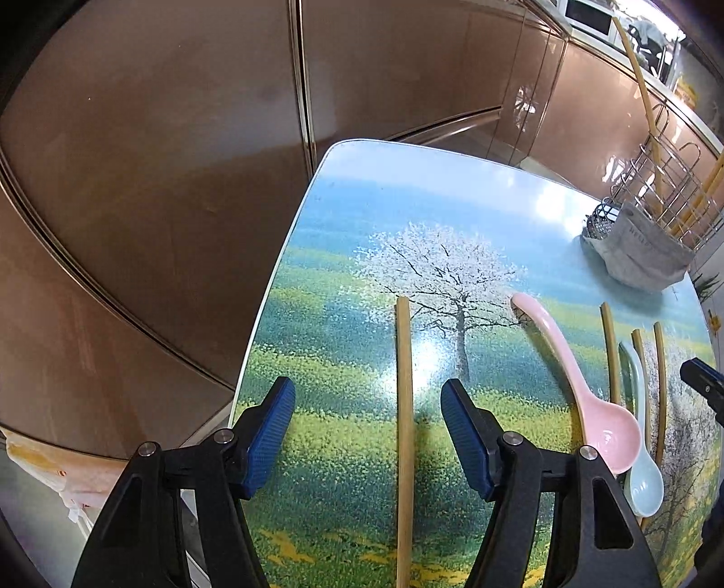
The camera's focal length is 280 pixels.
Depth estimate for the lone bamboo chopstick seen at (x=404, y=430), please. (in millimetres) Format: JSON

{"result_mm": 135}

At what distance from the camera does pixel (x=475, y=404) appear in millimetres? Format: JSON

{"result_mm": 143}

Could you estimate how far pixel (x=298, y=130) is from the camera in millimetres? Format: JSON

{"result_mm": 229}

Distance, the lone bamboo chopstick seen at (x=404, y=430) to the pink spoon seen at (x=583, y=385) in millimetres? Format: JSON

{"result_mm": 122}

